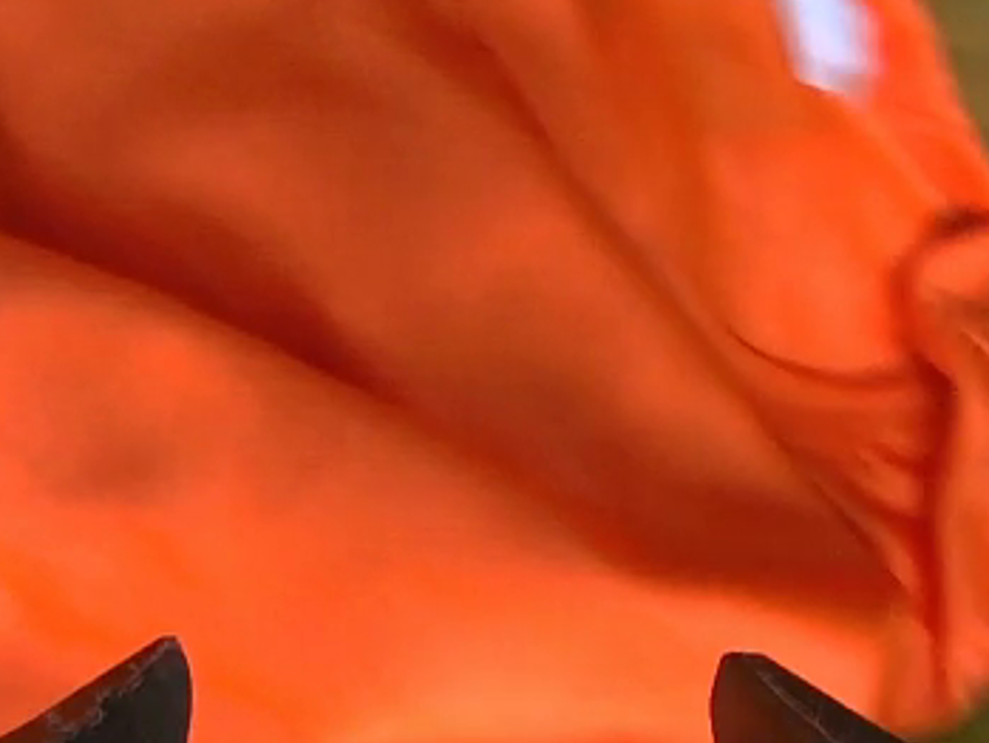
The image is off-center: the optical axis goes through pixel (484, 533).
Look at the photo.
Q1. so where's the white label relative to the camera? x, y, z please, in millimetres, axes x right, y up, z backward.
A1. (56, 85, -181)

